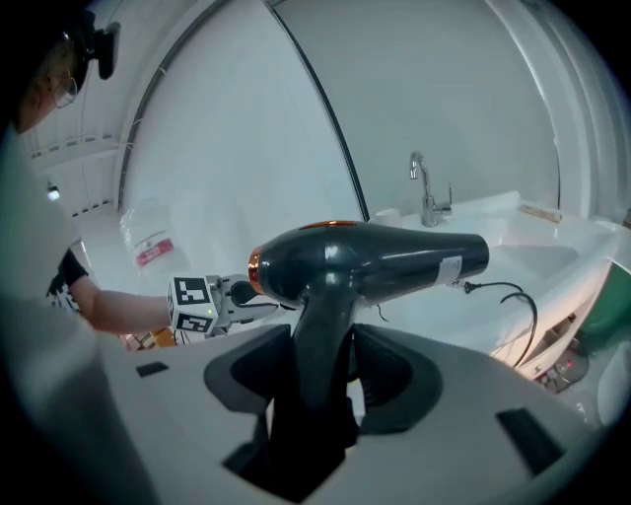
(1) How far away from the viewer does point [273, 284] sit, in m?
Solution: 0.117m
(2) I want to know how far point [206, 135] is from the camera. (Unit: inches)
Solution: 23.2in
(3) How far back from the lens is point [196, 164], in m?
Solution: 0.682m
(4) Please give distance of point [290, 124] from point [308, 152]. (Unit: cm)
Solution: 14.5cm
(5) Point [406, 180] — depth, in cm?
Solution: 56.7cm
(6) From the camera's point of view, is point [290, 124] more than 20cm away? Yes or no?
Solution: yes
